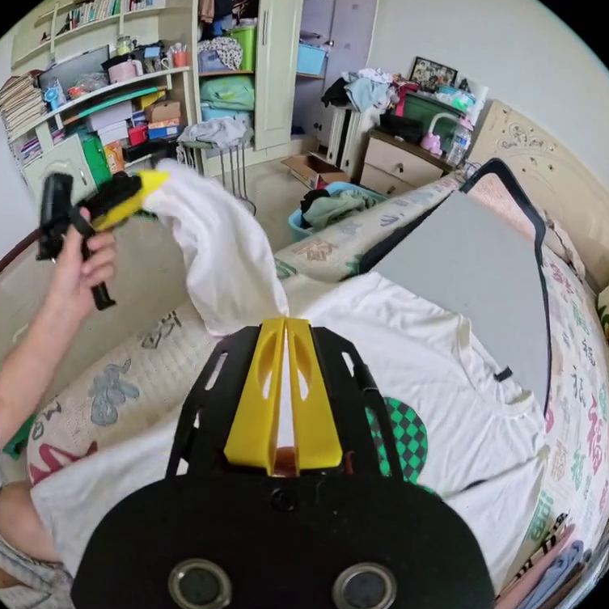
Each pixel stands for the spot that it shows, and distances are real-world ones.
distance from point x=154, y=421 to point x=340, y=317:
26 cm
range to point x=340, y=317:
30 cm
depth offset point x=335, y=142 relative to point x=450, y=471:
126 cm
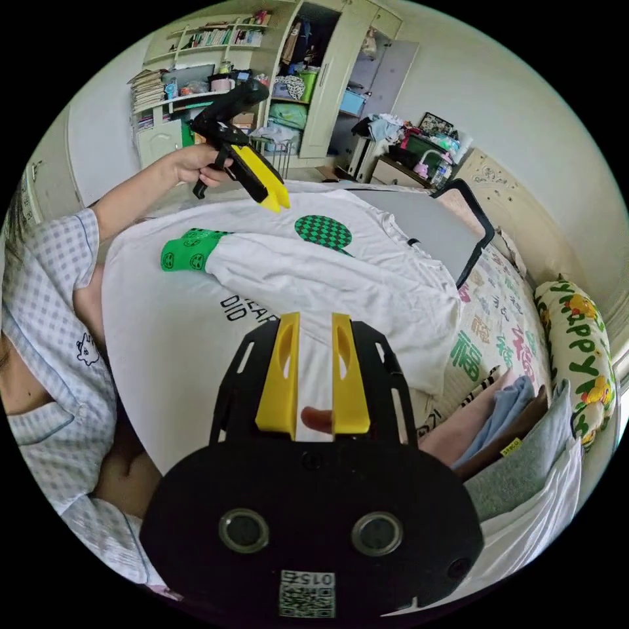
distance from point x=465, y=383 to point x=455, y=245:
57 cm
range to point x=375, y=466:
4 cm
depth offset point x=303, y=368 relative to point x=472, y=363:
-8 cm
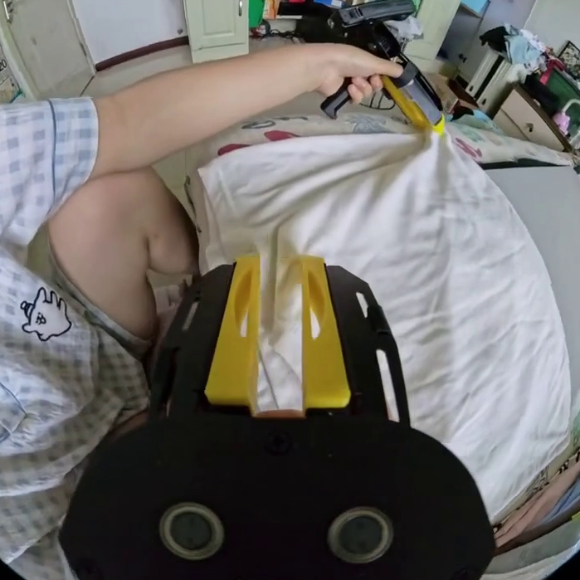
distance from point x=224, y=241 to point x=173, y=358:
11 cm
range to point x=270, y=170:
18 cm
